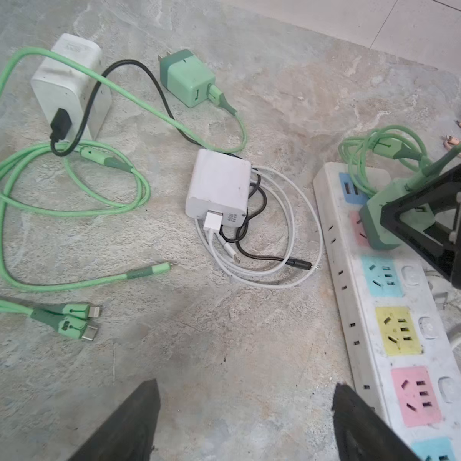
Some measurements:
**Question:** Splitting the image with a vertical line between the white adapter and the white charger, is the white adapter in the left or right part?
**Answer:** Left

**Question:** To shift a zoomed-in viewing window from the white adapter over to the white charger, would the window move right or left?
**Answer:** Right

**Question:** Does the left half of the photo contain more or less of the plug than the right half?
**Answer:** Less

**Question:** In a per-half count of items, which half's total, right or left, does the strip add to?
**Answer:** Right

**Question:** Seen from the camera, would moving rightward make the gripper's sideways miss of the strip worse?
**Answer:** No

